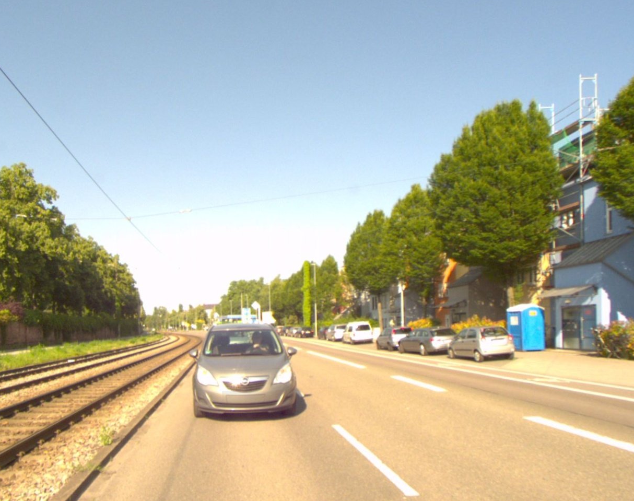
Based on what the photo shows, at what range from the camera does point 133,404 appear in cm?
950

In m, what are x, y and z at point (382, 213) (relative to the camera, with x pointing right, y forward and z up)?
(5.94, 50.98, 3.29)

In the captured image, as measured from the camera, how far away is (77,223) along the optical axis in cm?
5600

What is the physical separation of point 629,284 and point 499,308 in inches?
444

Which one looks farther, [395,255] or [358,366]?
[395,255]

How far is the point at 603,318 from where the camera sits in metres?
22.4

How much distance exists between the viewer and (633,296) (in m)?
22.7

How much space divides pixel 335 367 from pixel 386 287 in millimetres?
32102

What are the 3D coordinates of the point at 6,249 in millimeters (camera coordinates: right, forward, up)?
(-22007, 30666, 302)

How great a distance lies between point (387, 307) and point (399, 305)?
30.7 ft

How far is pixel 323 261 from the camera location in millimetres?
68795

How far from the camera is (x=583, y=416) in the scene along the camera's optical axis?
877 centimetres

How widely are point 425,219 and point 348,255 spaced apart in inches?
506

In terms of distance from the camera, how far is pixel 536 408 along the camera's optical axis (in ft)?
30.6

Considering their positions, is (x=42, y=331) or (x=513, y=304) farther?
(x=42, y=331)

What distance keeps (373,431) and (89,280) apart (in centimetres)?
5400

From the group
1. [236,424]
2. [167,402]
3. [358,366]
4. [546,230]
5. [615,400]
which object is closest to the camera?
[236,424]

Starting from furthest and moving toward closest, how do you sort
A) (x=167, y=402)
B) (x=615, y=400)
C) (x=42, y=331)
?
(x=42, y=331)
(x=615, y=400)
(x=167, y=402)

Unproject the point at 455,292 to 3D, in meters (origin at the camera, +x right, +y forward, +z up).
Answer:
(9.20, 35.46, -3.17)

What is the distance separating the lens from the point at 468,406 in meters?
9.22

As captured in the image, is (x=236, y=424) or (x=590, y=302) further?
(x=590, y=302)

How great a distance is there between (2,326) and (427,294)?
103 ft

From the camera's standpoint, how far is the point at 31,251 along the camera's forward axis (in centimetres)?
3446
